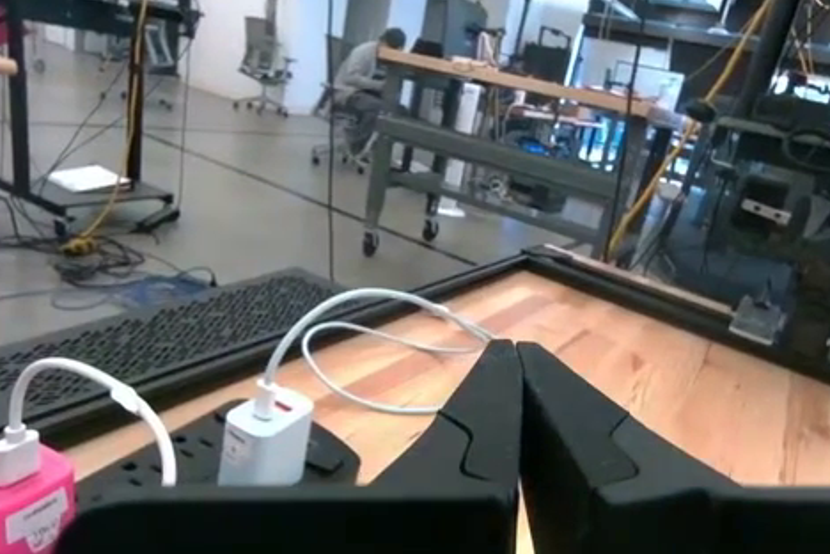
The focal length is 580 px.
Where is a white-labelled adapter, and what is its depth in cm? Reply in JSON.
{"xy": [265, 443], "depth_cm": 26.2}
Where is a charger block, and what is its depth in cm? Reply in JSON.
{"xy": [7, 521], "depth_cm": 20.2}
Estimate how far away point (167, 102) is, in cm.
454.7
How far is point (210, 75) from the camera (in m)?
4.79
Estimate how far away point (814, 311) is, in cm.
65.7
